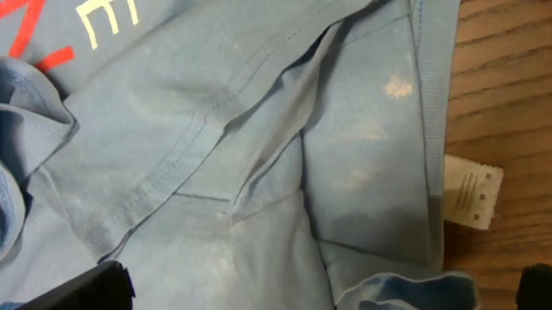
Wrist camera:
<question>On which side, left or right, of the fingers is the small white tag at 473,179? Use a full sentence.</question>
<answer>Relative to the end effector, the small white tag at 473,179 falls on the right.</answer>
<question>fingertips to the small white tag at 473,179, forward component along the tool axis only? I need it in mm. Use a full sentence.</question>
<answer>Along the gripper's pointing direction, the small white tag at 473,179 lies ahead of the fingertips by 76 millimeters.</answer>
